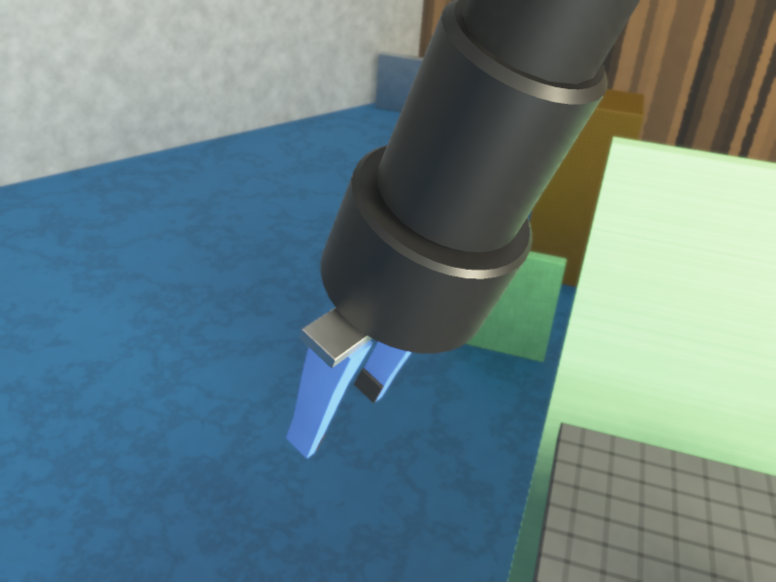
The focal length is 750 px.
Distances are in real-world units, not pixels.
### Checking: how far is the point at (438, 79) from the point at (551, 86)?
Straight line: 3.4 cm.

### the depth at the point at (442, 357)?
The point at (442, 357) sits about 195.0 cm away.

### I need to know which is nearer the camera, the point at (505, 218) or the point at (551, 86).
Closer: the point at (551, 86)

